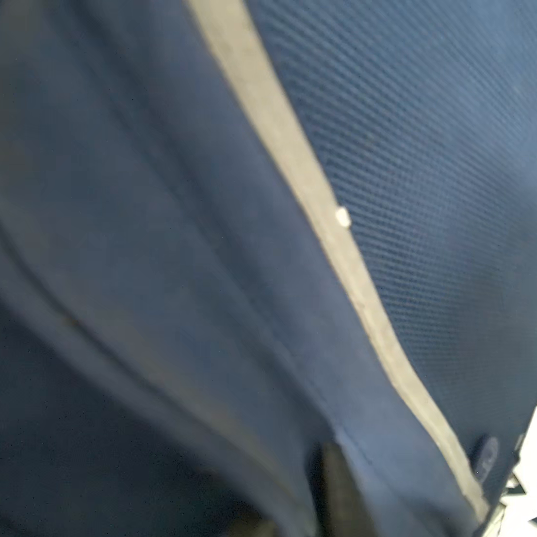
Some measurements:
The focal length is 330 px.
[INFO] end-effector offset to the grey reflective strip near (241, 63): 0.4 in left, 3.7 in up, 0.0 in forward
